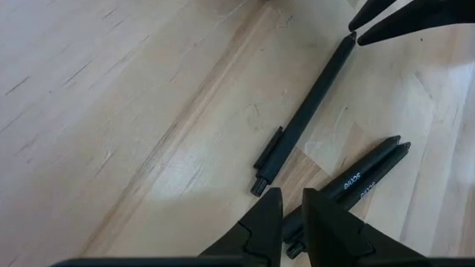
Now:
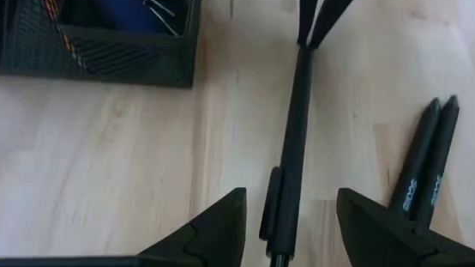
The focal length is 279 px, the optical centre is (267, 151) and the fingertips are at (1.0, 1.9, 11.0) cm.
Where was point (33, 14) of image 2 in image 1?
out of view
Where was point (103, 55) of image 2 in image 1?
out of view
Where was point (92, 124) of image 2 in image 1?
out of view
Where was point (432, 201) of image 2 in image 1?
[361, 194]
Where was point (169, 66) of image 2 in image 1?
out of view
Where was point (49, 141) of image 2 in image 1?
out of view
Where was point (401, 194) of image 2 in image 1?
[347, 176]
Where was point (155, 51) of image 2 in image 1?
out of view
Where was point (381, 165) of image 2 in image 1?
[343, 152]
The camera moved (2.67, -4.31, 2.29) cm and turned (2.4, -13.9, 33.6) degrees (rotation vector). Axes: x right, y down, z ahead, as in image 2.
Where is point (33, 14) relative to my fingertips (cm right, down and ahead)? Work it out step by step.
In image 1: out of view, so can't triangulate
Depth by eye ≈ 14.3 cm
Right of the camera ≈ -12.2 cm
Down from the camera ≈ -7.1 cm
From the fingertips = (right, down, depth) − fingertips = (-12.2, -7.1, 14.3) − (1.0, 1.9, 11.0) = (-13.2, -9.0, 3.3) cm
Would closing now pinch that exact spot? no
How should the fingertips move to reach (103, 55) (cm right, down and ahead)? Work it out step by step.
In image 1: out of view, so can't triangulate
Depth by eye ≈ 12.8 cm
Right of the camera ≈ -7.7 cm
Down from the camera ≈ -4.5 cm
From the fingertips = (right, down, depth) − fingertips = (-7.7, -4.5, 12.8) − (1.0, 1.9, 11.0) = (-8.7, -6.4, 1.8) cm
Would closing now pinch that exact spot? no
